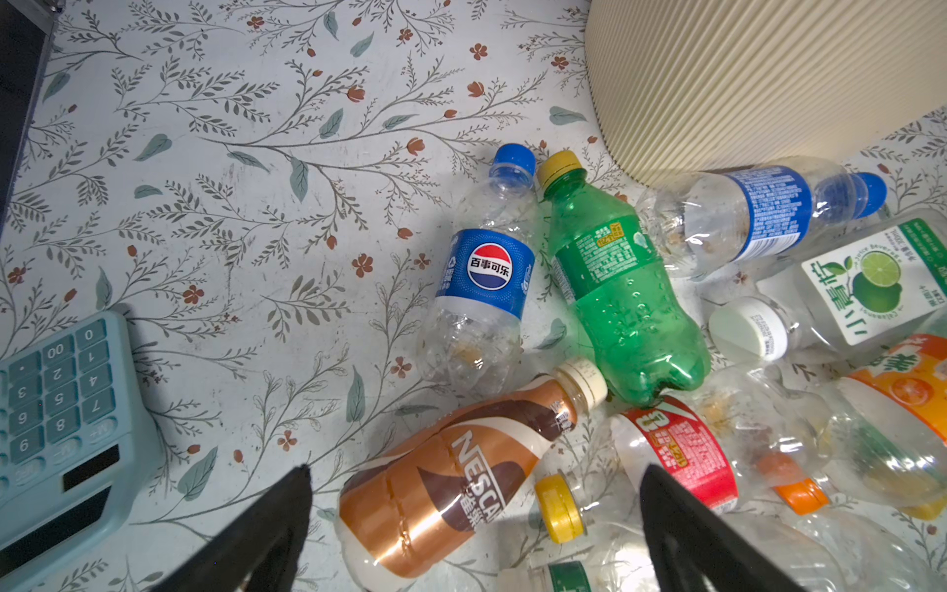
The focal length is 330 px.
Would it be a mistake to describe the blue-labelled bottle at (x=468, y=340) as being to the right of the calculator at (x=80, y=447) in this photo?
no
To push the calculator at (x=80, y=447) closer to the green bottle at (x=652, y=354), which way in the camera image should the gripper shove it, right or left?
right
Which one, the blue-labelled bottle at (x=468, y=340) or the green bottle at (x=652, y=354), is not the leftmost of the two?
the green bottle
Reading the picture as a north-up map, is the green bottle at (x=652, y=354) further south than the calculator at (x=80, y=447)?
no
